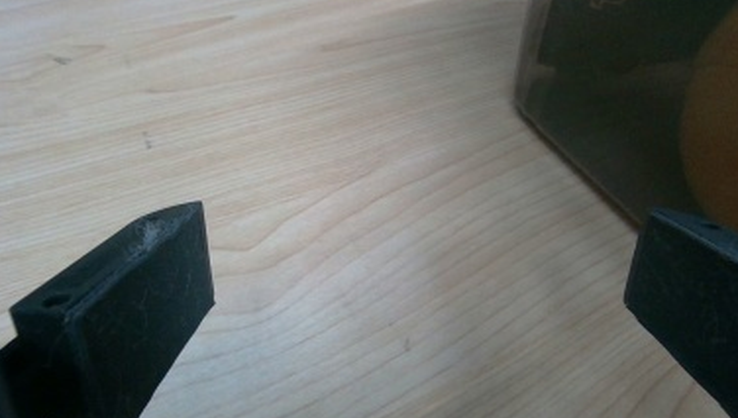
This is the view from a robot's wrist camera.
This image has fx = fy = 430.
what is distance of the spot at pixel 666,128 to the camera 13.4 centimeters
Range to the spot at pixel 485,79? 21.7 centimeters
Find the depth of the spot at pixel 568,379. 12.9 centimeters
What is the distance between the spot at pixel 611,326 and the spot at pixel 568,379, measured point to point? 2.5 centimeters
